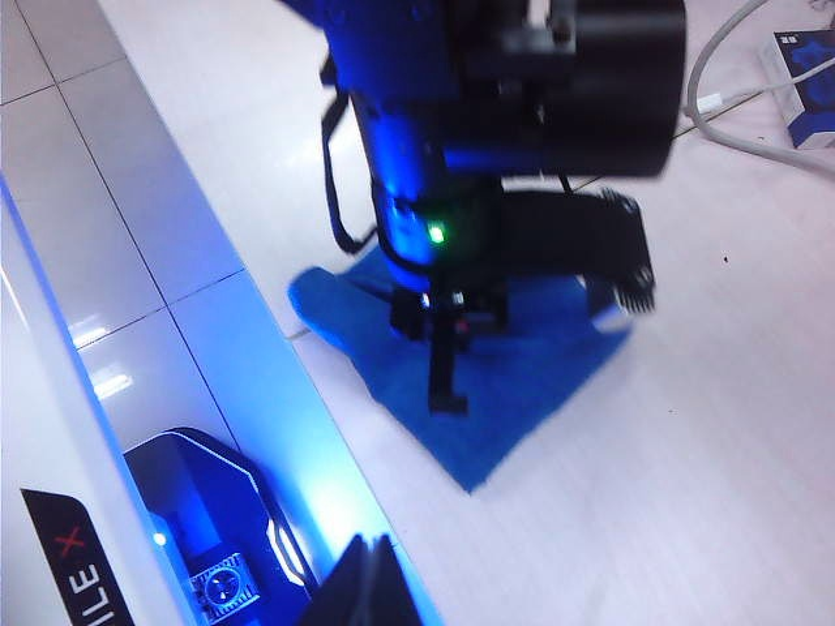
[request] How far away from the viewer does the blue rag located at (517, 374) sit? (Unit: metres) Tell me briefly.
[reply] Roughly 0.368 m.
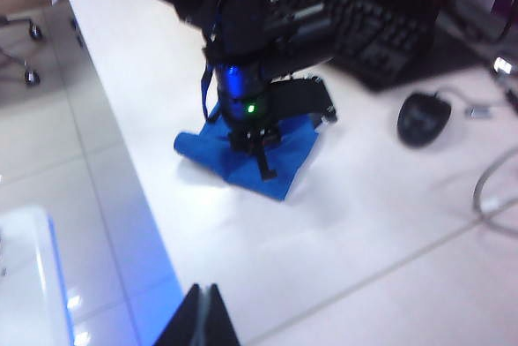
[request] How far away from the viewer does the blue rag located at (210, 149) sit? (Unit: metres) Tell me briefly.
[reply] Roughly 0.517 m.
